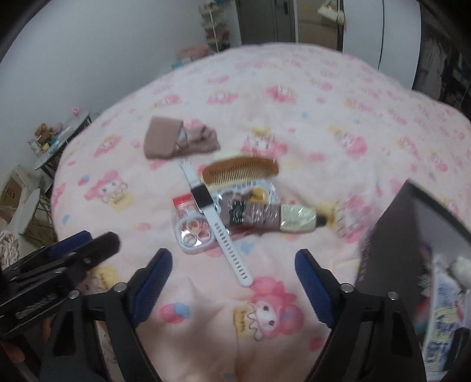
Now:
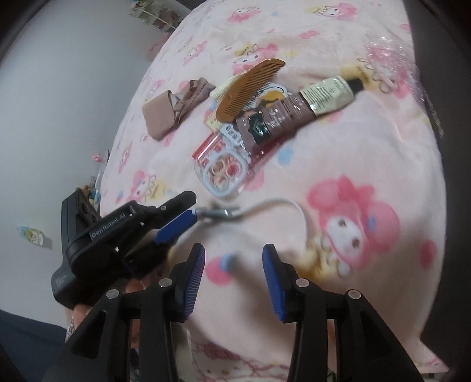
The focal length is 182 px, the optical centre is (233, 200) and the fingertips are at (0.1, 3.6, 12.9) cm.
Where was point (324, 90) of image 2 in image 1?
[297, 215]
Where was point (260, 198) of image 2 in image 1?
[215, 264]
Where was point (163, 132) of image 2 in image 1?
[156, 154]
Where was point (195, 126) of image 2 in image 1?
[187, 173]
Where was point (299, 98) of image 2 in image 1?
[277, 211]
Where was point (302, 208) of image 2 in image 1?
[244, 286]
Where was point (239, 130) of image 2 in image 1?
[221, 206]
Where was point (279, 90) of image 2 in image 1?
[267, 191]
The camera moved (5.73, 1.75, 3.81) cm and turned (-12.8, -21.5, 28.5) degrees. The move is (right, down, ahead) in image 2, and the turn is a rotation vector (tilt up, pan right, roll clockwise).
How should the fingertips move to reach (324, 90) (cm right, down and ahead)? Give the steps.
Same point in image 1: (297, 215)
Lens distortion: too large to triangulate
Depth by eye ~ 12.7 cm
Right of the camera ~ 8.2 cm
Down from the camera ~ -10.0 cm
Offset = (right, down, depth) - fingertips = (8.2, -10.0, 12.7) - (0.1, 3.6, 12.9) = (8.1, -13.6, -0.2) cm
Would closing now pinch that exact spot? no
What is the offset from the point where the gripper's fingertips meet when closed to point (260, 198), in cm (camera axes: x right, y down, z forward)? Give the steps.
Same point in image 1: (215, 264)
Lens distortion: small
With the camera's turn undone = (215, 264) rotated by (12.8, 21.5, -28.5) degrees = (305, 208)
Parallax in x = 305 - 260 = 45 px
Pixels from centre = 305 - 233 = 72 px
Depth = (focal length * move right - pixels from centre * move ahead) / parallax = (182 * 5.73 - 72 * 3.81) / 45 = (1042.86 - 274.32) / 45 = 768.54 / 45 = 17.1 cm
Right of the camera = (x - centre x) * depth / focal length = (260 - 233) * 17.1 / 182 = 2.5 cm
Down from the camera = (y - centre y) * depth / focal length = (198 - 200) * 17.1 / 182 = -0.2 cm
Offset = (right, down, depth) - fingertips = (2.5, -0.2, 17.1) - (0.1, 3.6, 12.9) = (2.4, -3.8, 4.2) cm
Would closing now pinch that exact spot? no
